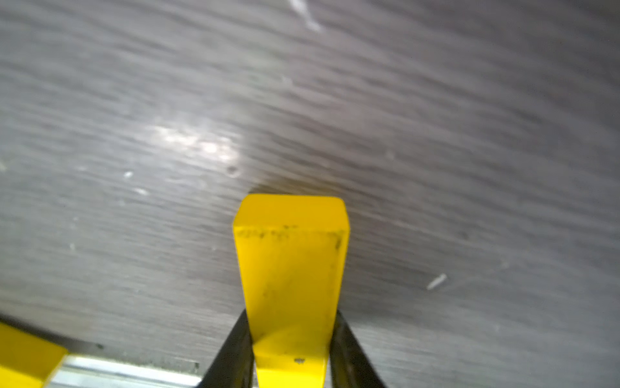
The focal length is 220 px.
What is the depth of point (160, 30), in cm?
4.6
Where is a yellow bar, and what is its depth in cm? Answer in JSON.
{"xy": [287, 336], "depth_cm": 7.6}
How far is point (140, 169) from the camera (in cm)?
6.2
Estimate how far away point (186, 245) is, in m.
0.076
